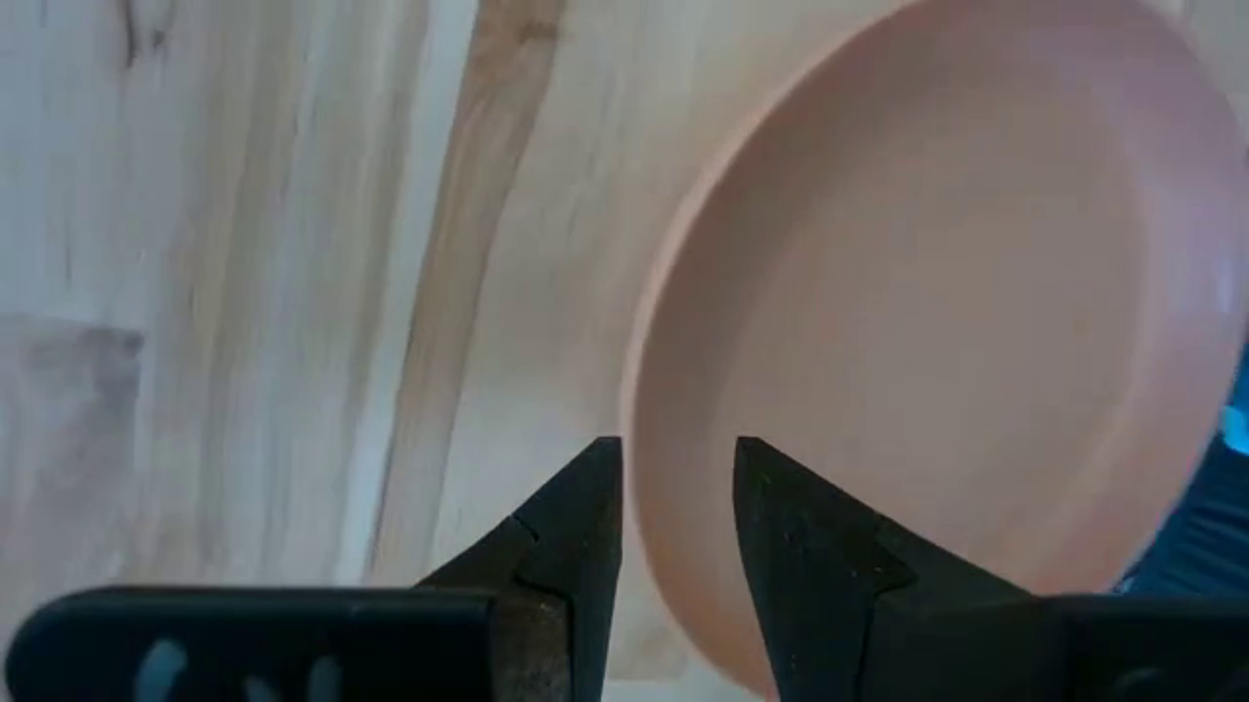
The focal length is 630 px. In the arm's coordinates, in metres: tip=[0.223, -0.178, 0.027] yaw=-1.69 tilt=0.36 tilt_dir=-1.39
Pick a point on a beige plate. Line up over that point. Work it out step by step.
Beige plate: at (943, 309)
Going straight down, the gripper lands at: (623, 408)
Offset right in the image ≈ 0.095 m
Offset up in the image ≈ 0.015 m
Image right, in the arm's axes = (cos(yaw), sin(yaw)) = (cos(-1.69), sin(-1.69)) = (-0.119, -0.993)
Image up, in the arm's axes = (-sin(yaw), cos(yaw)) = (0.993, -0.119)
Move = offset right × image right + offset up × image up = 0.095 × (-0.119, -0.993) + 0.015 × (0.993, -0.119) = (0.004, -0.096) m
Target = tip + move = (0.223, -0.178) + (0.004, -0.096) = (0.227, -0.274) m
Distance to move = √(0.004² + (-0.096)²) = 0.096 m
Lined up before the move (within 0.02 m)? 0.096 ≥ 0.02, so no
